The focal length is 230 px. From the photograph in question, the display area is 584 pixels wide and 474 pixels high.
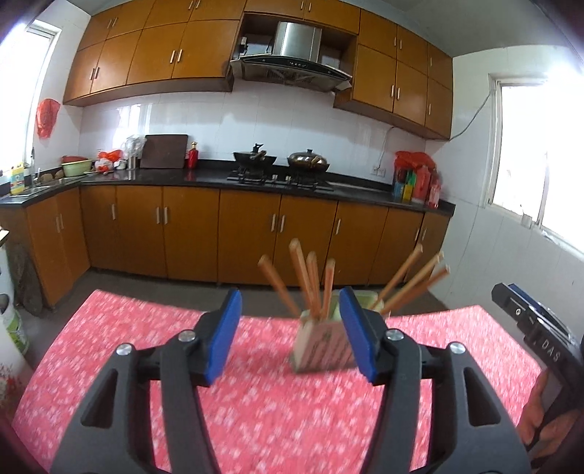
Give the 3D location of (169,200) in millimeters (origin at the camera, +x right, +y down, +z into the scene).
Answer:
(-732, -225, 1202)

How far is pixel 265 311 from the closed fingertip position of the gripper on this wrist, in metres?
1.31

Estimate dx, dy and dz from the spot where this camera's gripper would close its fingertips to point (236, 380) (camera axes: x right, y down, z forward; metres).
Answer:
(-0.087, 0.193, 0.168)

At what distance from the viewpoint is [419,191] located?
1.69 metres

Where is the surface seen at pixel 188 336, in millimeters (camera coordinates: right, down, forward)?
(-40, 39, 75)

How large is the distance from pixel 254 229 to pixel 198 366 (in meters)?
1.33

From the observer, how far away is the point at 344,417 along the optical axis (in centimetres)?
25.3

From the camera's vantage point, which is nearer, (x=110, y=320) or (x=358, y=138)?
(x=110, y=320)

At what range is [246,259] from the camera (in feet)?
4.73

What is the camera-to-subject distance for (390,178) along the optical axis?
1.99 meters

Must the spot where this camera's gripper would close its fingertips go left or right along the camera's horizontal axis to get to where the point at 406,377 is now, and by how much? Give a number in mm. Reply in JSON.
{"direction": "right", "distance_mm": 38}

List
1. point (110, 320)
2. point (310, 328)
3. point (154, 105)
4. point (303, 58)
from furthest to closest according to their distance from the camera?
point (154, 105) > point (303, 58) > point (110, 320) > point (310, 328)

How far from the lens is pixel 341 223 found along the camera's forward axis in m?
1.47

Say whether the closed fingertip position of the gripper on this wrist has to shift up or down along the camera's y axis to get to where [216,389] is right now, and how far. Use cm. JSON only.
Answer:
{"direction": "down", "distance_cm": 19.9}

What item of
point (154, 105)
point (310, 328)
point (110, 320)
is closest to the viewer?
point (310, 328)

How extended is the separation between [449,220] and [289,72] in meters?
1.78

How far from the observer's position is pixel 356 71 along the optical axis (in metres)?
1.26

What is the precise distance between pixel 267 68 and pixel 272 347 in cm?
158.1

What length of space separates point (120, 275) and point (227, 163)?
48.80 inches

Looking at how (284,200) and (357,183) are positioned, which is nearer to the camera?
(284,200)

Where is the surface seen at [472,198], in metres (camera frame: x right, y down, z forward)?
(1.501, -0.323, 1.383)

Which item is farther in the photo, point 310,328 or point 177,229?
point 177,229

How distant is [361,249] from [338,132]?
102.1 centimetres

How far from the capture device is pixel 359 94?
1.33 m

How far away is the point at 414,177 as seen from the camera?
176.2cm

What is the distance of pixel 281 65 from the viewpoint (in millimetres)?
1136

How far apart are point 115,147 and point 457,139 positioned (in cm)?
309.3
